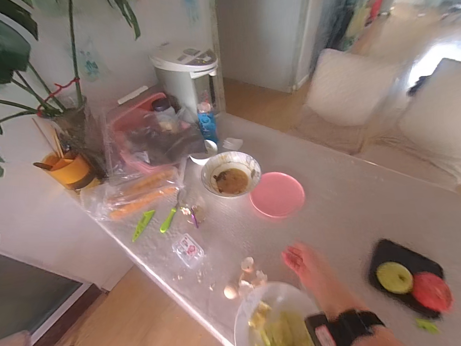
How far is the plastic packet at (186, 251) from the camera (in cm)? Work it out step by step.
Opposite edges: (177, 239), (199, 262)
True span ≈ 9.5 cm
Span in the image = √((199 - 177)² + (262 - 239)²) = 32 px
Focal length ≈ 200 px
Depth = focal length × true span / span in the image = 200 × 9.5 / 32 = 59.4 cm
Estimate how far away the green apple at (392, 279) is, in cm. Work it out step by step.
Opposite edges: (376, 277), (413, 277)
True span ≈ 8.9 cm
Span in the image = 413 - 376 = 37 px
Depth = focal length × true span / span in the image = 200 × 8.9 / 37 = 48.1 cm
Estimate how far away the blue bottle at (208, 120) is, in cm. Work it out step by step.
Opposite edges: (204, 101), (210, 140)
True span ≈ 16.7 cm
Span in the image = √((210 - 204)² + (140 - 101)²) = 39 px
Depth = focal length × true span / span in the image = 200 × 16.7 / 39 = 85.6 cm
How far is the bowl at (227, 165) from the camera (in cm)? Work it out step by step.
Opposite edges: (200, 174), (261, 174)
True span ≈ 22.7 cm
Span in the image = 261 - 200 = 61 px
Depth = focal length × true span / span in the image = 200 × 22.7 / 61 = 74.4 cm
